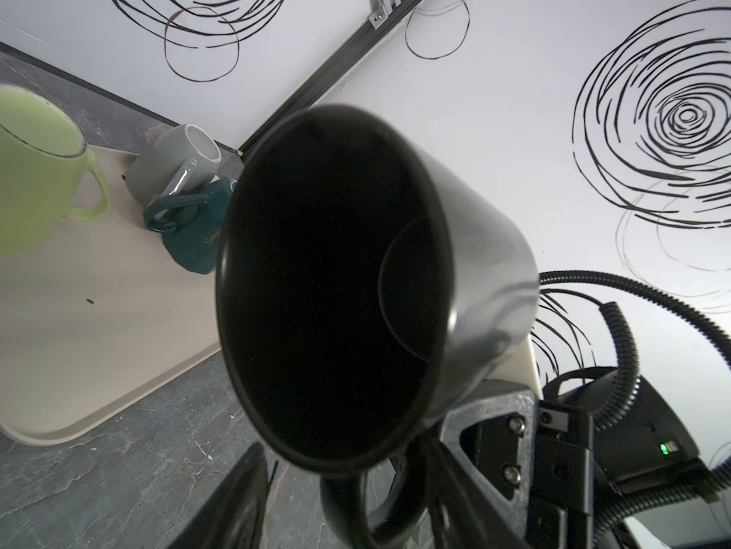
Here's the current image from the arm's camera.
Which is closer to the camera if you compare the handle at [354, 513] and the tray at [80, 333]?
The handle is closer to the camera.
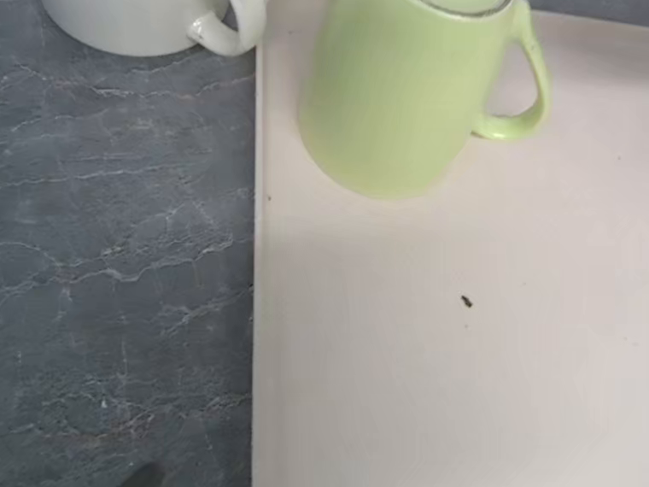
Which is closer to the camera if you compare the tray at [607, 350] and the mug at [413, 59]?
The mug is closer to the camera.
